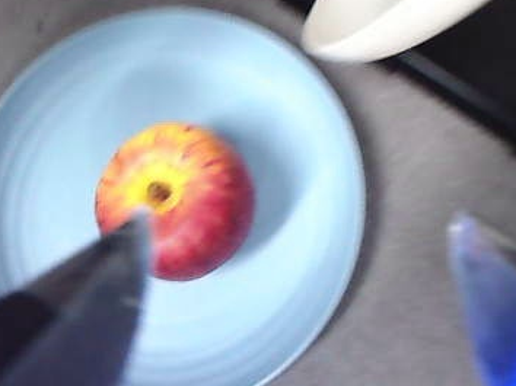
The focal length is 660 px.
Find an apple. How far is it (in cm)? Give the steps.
Location: (175, 171)
Endpoints: (118, 149), (238, 248)
Size in pixels = sqrt((238 - 118)^2 + (248 - 149)^2) = 156 px
True size ≈ 6.9 cm
Distance = focal length * true size / size in pixels = 660 * 6.9 / 156 = 29.2 cm
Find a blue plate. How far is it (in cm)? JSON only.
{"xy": [222, 332], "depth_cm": 32.2}
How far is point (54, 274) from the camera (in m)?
0.100
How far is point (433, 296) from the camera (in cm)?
33.2
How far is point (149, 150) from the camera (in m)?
0.285
